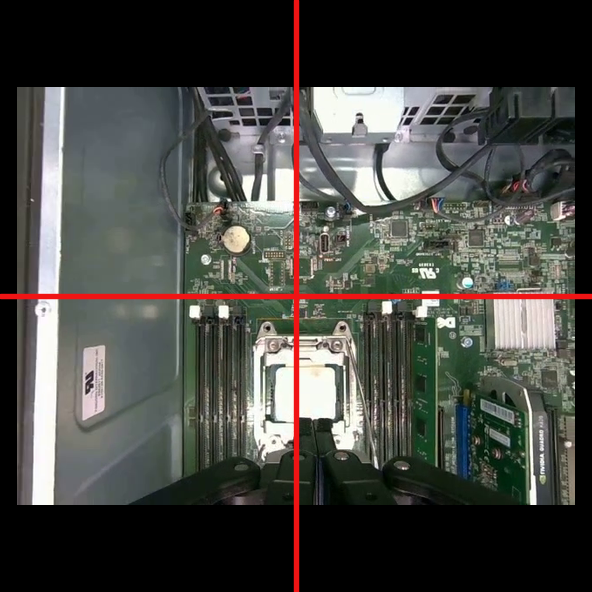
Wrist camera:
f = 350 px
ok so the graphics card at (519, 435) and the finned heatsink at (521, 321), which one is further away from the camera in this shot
finned heatsink
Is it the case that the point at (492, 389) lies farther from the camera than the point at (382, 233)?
no
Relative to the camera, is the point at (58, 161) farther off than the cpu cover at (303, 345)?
no
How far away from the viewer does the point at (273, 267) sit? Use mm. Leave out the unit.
260
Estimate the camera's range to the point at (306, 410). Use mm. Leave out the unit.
247
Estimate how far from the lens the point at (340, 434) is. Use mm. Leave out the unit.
249
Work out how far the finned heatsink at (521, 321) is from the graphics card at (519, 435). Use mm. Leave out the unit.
92
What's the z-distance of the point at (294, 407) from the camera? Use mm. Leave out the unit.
247
